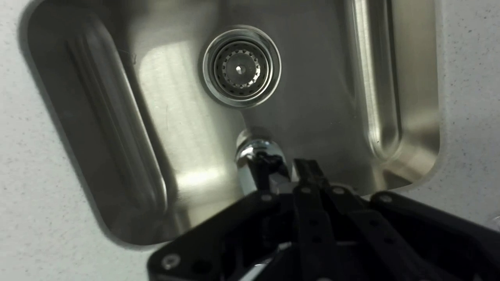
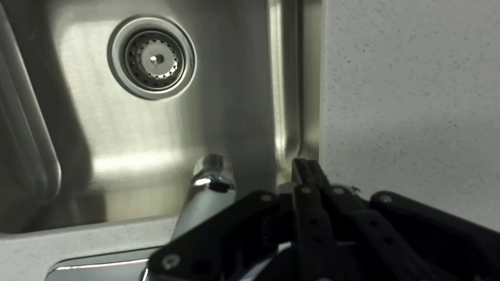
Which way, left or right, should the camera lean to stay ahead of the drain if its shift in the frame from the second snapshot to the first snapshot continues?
right
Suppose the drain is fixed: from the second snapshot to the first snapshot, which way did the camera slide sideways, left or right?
left
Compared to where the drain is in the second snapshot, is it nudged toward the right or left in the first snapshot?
right
